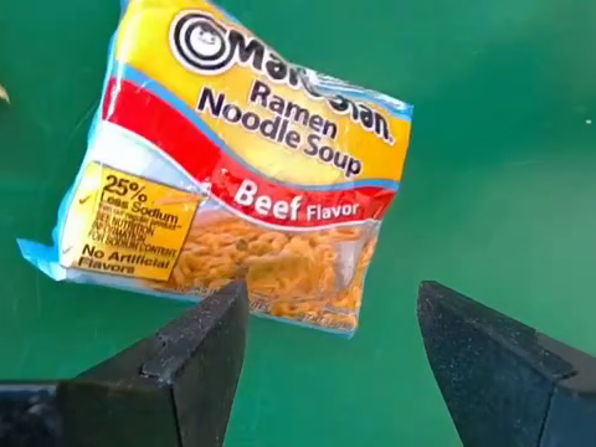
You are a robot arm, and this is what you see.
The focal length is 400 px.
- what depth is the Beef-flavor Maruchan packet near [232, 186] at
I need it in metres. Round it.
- Roughly 0.14 m from the viewpoint.
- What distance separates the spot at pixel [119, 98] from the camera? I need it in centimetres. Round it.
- Around 13 cm.
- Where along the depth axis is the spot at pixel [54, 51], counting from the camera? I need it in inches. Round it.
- Maybe 6 in.
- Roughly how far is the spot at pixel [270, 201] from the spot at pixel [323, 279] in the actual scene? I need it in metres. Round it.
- Looks like 0.04 m.
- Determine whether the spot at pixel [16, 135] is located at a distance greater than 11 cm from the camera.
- Yes
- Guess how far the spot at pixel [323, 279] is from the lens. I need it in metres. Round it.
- It's about 0.17 m away.
